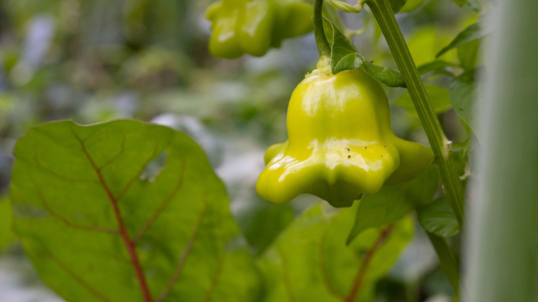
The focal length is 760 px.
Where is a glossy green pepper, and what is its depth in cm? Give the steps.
Location: (338, 142)
Edges: (258, 179), (390, 124)
Apparent span = √((390 − 258)² + (179 − 124)²) = 143 px
Real span ≈ 4.8 cm
Distance = focal length × real span / apparent span = 760 × 4.8 / 143 = 25.5 cm
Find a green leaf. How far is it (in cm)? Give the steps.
Location: (394, 202)
Edges: (347, 240), (438, 176)
Apparent span = √((438 − 347)² + (240 − 176)²) = 111 px
Real span ≈ 4.3 cm
Distance = focal length × real span / apparent span = 760 × 4.3 / 111 = 29.4 cm
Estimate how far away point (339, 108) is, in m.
0.256
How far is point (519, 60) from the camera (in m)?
0.182
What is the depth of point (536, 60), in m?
0.182
